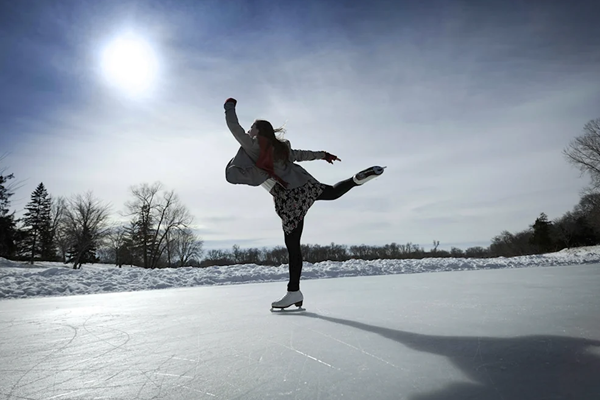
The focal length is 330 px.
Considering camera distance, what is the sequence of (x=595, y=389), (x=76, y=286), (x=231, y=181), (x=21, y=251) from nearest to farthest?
(x=595, y=389), (x=231, y=181), (x=76, y=286), (x=21, y=251)

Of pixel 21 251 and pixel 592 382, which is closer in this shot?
pixel 592 382

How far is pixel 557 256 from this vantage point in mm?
13220

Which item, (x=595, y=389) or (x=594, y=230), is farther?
(x=594, y=230)

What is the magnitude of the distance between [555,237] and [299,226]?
1294 inches

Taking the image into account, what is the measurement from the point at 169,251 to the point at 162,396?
28.5 meters

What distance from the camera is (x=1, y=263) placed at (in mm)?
19249

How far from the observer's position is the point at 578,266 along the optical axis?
7.71 metres

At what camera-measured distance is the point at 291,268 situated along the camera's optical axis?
8.97 ft

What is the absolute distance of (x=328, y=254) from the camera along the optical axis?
2763cm

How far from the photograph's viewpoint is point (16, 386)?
45.9 inches

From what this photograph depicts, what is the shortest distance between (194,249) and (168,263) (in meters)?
8.59

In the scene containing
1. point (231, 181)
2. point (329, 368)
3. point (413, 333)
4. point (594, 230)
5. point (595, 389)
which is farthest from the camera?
point (594, 230)

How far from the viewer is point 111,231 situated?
23801 millimetres

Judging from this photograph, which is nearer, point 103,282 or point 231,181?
point 231,181

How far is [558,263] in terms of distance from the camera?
10.7 meters

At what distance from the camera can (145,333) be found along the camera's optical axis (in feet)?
6.41

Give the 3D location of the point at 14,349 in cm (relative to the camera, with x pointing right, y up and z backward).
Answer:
(-148, -77, -172)

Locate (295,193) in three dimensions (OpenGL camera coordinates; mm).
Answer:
(-39, 55, -2731)

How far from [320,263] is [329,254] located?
1663 centimetres

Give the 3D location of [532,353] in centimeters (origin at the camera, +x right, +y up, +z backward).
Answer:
(87, -57, -123)

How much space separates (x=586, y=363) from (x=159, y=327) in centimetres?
214

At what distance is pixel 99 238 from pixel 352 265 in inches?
783
